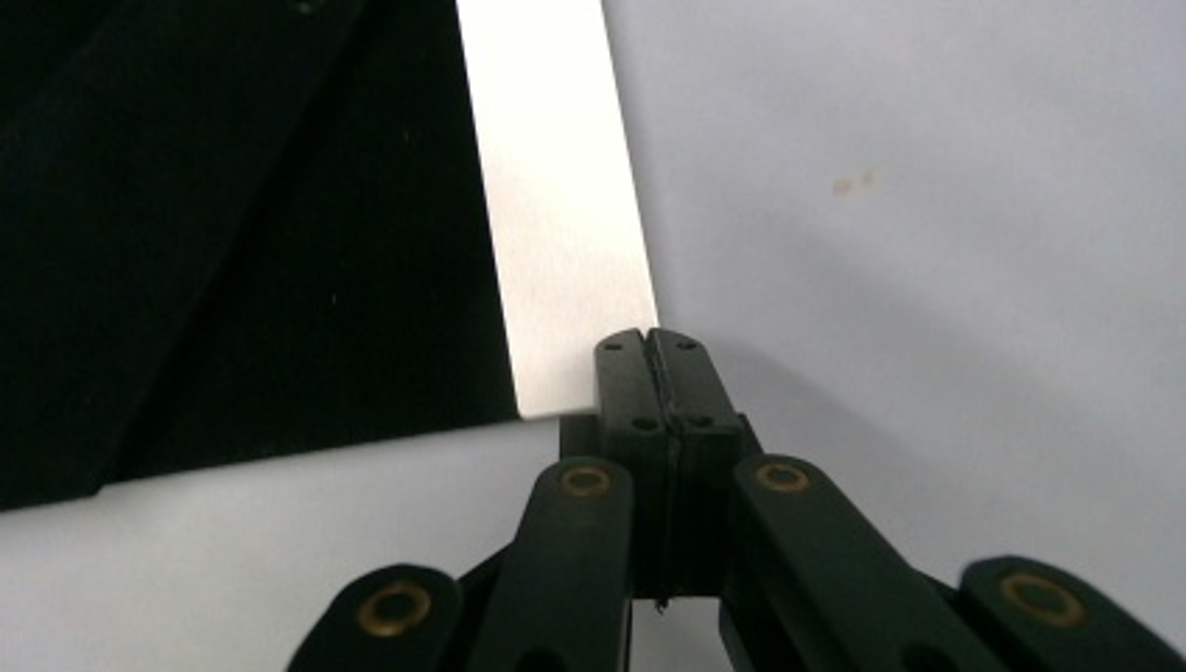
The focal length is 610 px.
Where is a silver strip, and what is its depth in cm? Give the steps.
Position in the image: (560, 211)
Opposite edges: (487, 211), (633, 188)
Size in pixels = √((633 − 487)² + (211 − 188)²) = 148 px
Physical size ≈ 3.0 cm
Depth = focal length × physical size ÷ size in pixels = 610 × 3.0 ÷ 148 = 12.4 cm
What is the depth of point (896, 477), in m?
0.115
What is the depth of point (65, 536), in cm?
12.6
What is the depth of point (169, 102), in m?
0.129
